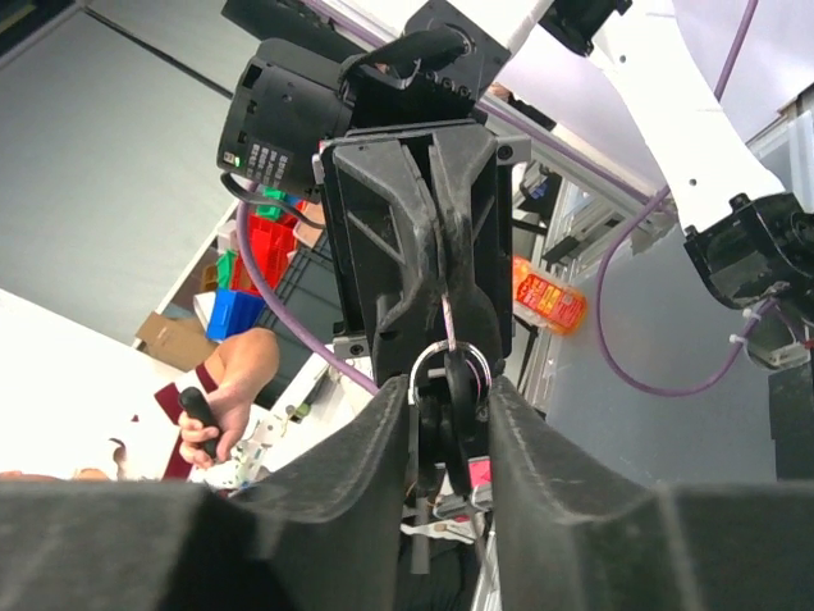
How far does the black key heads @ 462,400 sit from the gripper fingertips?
1.0 cm.
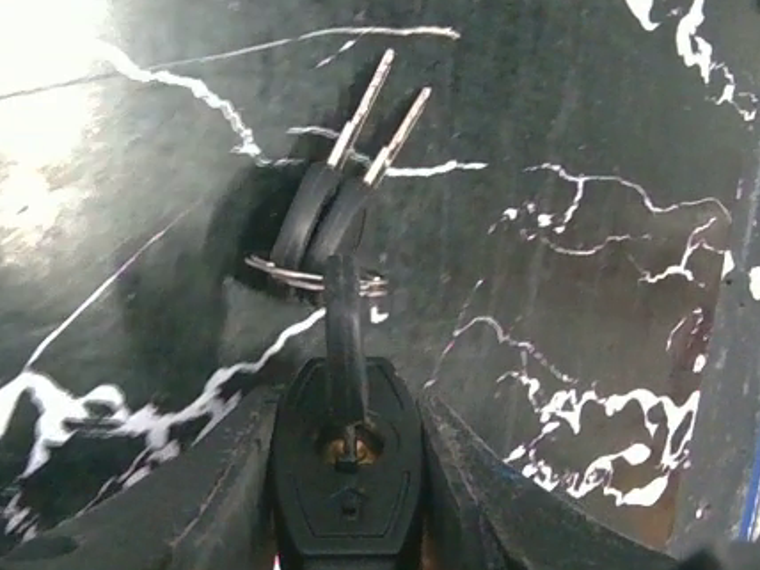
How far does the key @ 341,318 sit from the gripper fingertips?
3.0 cm.
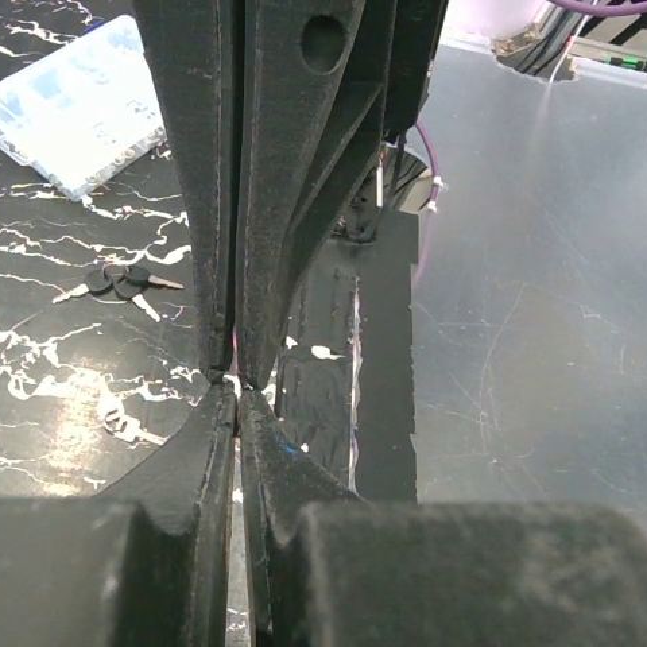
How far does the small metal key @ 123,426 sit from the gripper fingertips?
33.2 cm.
